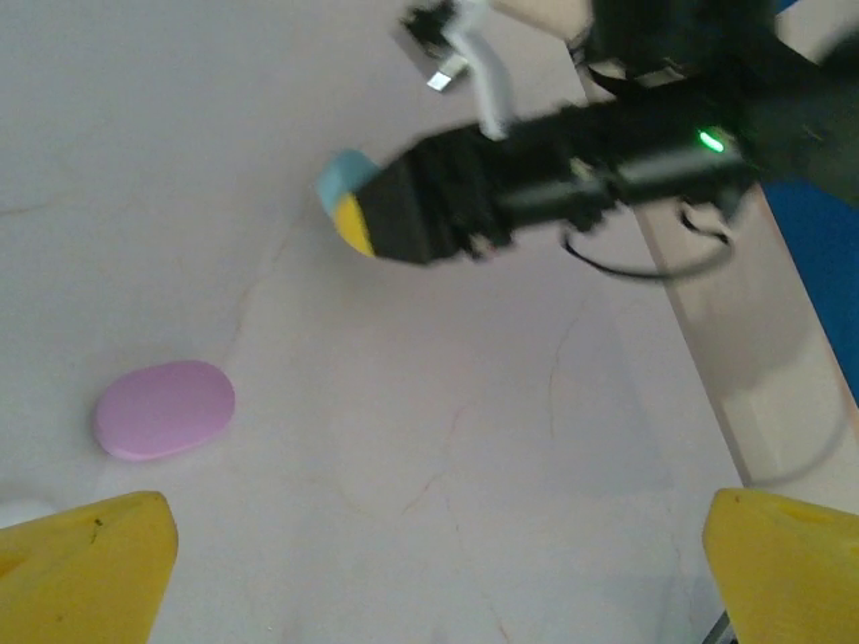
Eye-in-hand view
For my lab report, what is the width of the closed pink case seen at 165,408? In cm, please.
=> Close to 4.1 cm.
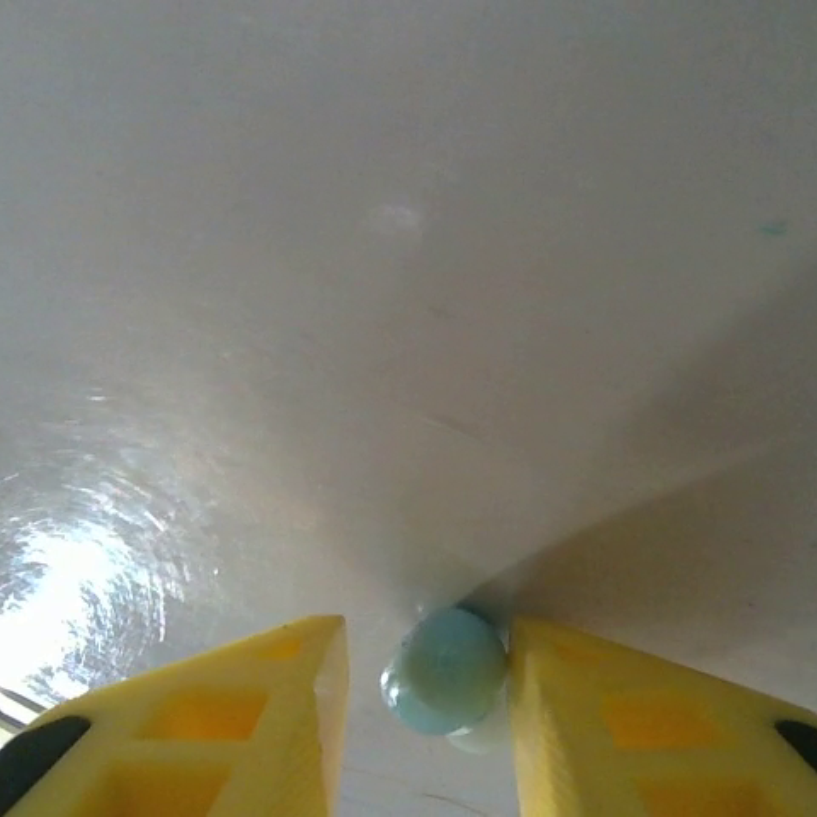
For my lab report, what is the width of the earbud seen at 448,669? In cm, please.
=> Close to 1.8 cm.
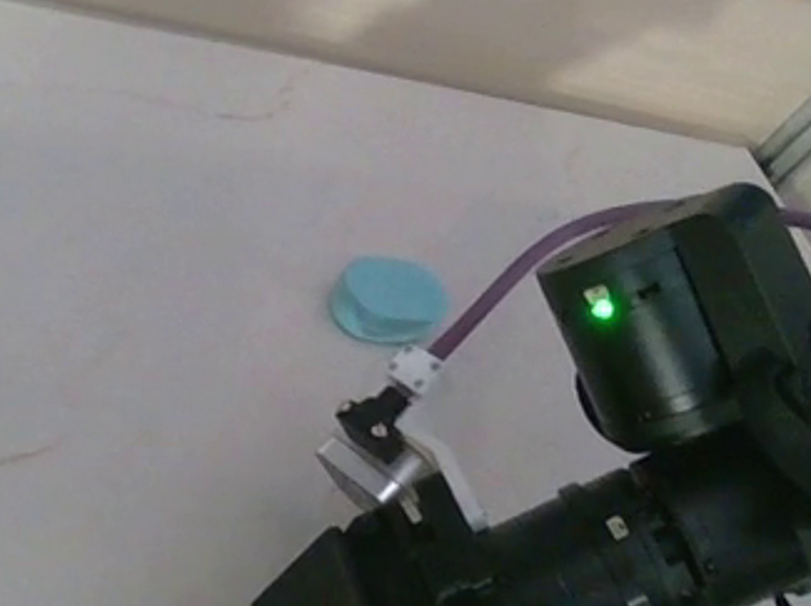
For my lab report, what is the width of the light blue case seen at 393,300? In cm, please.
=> Close to 6.0 cm.
